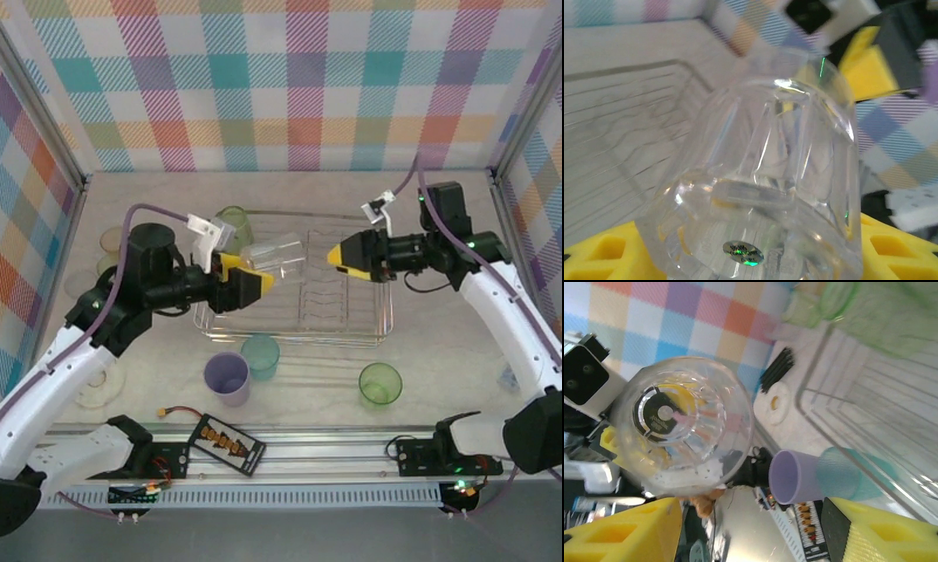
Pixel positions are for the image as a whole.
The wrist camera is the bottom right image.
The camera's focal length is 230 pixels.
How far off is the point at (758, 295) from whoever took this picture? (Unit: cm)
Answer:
70.1 cm
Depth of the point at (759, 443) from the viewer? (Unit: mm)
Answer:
721 mm
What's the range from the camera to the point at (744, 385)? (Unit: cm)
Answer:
81.9 cm
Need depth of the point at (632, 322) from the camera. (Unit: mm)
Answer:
623 mm
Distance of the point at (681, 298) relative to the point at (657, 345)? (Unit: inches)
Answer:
5.9 in
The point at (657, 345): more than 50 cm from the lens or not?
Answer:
yes
